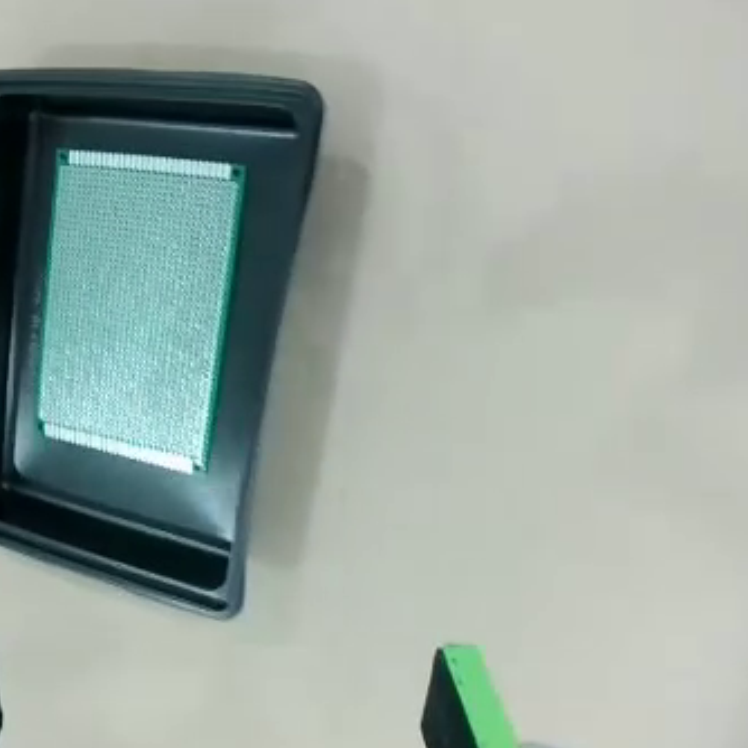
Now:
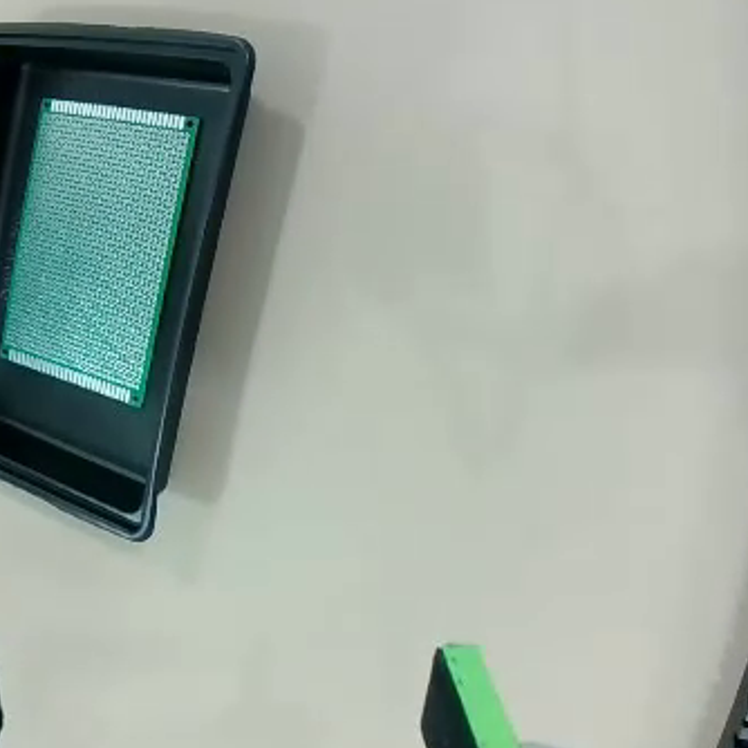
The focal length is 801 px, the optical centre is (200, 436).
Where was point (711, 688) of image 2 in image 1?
out of view
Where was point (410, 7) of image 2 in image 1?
[470, 39]
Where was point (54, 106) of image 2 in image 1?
[74, 158]
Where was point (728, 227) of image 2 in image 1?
out of view
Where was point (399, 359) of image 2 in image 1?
[485, 407]
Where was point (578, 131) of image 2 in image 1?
[651, 165]
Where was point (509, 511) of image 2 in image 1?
[602, 545]
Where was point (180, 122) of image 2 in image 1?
[225, 170]
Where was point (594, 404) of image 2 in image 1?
[679, 434]
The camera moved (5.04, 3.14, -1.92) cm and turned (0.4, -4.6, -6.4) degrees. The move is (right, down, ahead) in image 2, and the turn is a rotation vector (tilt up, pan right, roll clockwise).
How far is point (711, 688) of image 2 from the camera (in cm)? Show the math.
Same point in image 1: out of view, so can't triangulate
Depth ≈ 23.9 cm
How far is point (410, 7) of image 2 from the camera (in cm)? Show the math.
Same point in image 1: (470, 39)
Lens distortion: too large to triangulate
Depth ≈ 25.0 cm
